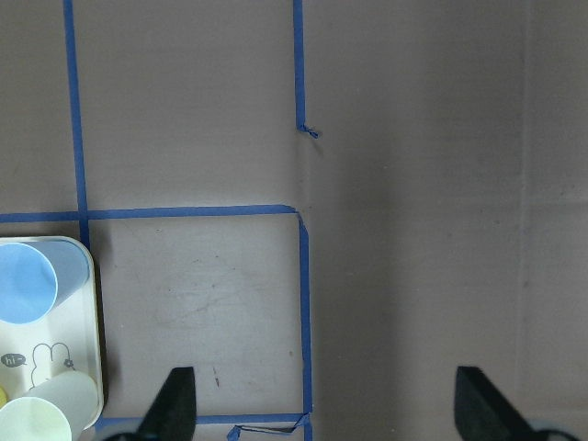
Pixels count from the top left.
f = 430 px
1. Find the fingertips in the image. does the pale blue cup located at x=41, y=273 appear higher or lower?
higher
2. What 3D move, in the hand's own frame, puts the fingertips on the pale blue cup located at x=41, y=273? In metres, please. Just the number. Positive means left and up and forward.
(0.293, -0.033, 0.301)
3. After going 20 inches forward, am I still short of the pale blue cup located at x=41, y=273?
no
